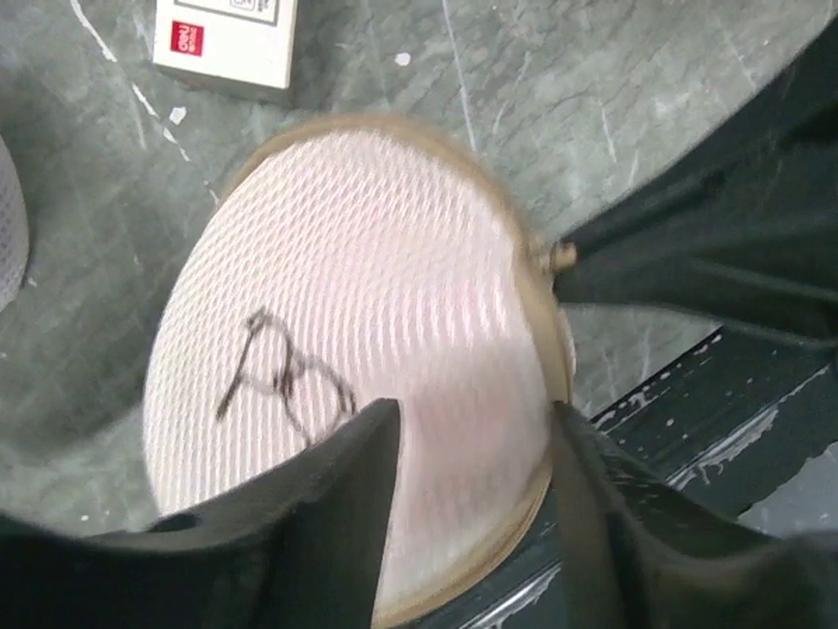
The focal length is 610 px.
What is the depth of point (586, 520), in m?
0.08
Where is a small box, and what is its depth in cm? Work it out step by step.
Pixel: (223, 38)
Endpoints: (155, 41), (292, 51)
Size in pixels = √((292 - 155)² + (51 - 41)²) = 137 px
True size ≈ 5.5 cm
Distance from the camera = focal length · true size / size in pixels = 610 · 5.5 / 137 = 24.5 cm
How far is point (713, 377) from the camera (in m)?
0.37
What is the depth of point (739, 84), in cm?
34.8
